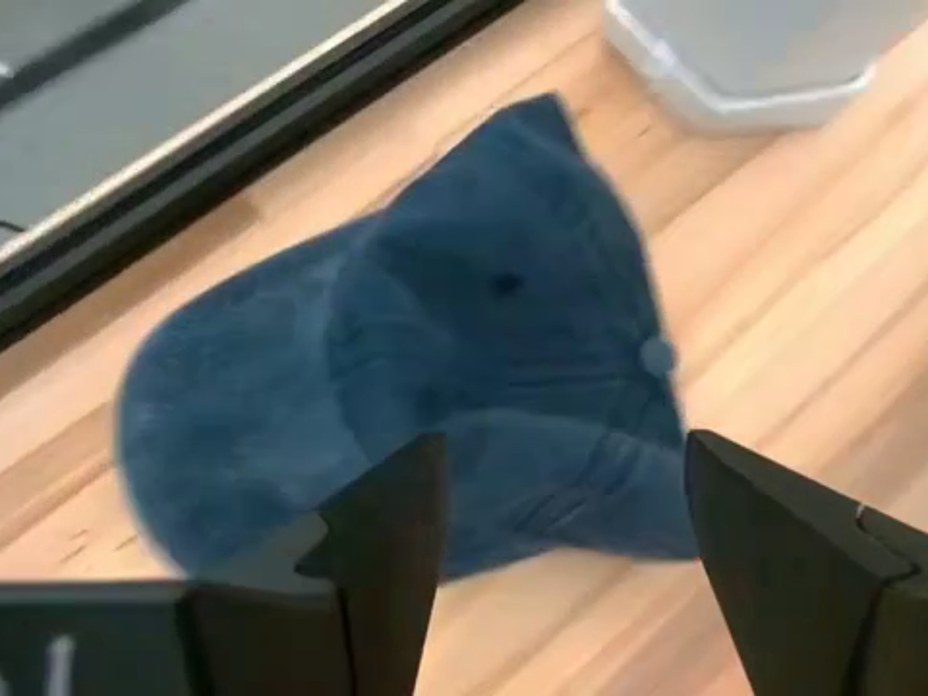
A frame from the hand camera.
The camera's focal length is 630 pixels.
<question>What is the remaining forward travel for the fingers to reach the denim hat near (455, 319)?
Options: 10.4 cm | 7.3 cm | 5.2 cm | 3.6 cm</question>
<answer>10.4 cm</answer>
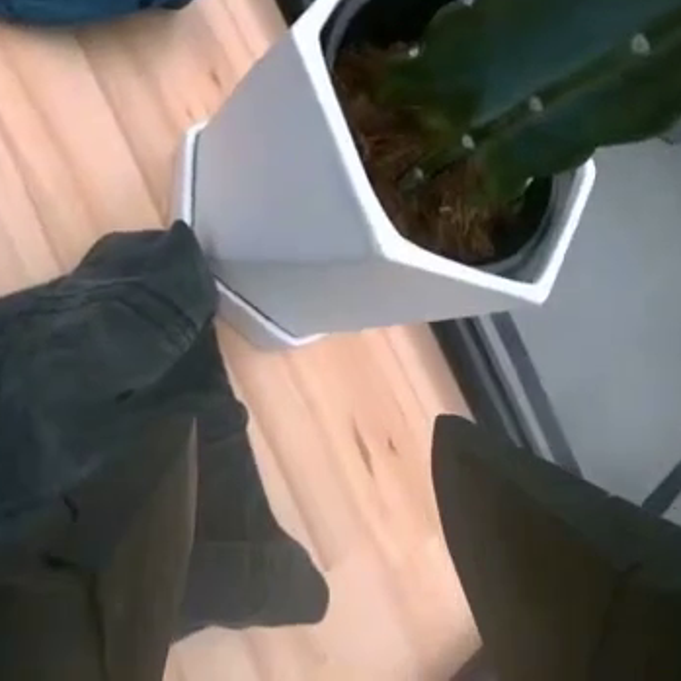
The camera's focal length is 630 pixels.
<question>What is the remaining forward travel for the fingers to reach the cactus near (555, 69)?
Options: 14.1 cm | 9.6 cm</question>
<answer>9.6 cm</answer>
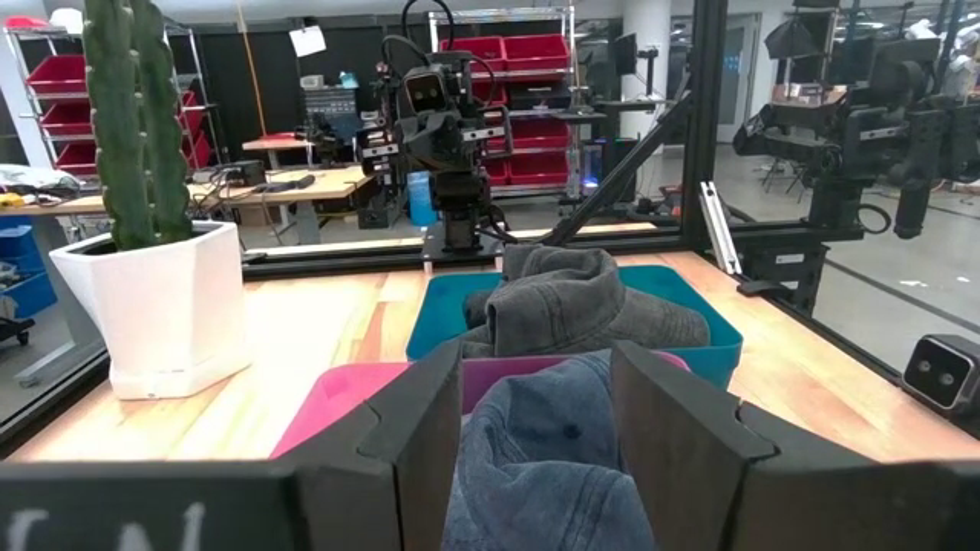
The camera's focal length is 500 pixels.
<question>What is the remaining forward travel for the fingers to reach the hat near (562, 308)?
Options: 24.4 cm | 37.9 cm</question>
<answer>24.4 cm</answer>
